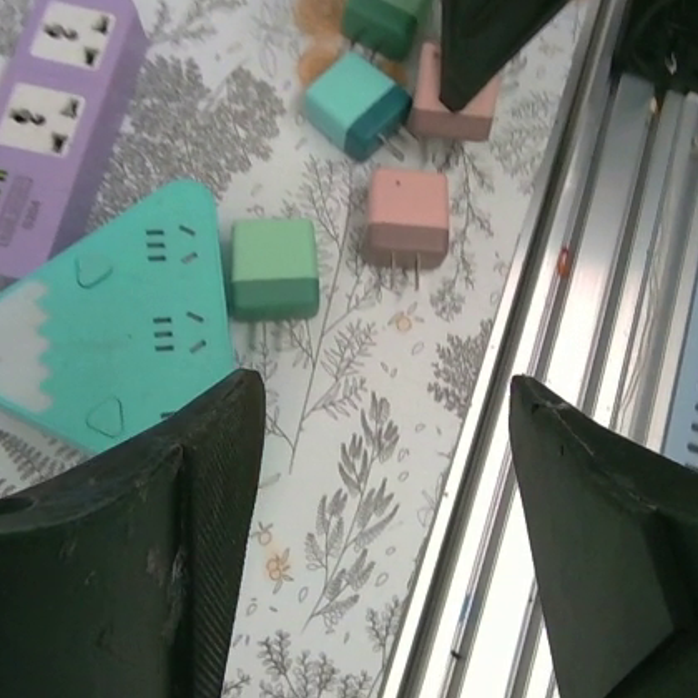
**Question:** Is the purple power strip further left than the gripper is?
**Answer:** Yes

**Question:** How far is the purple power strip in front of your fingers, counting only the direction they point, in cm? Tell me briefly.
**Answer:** Still 15.9 centimeters.

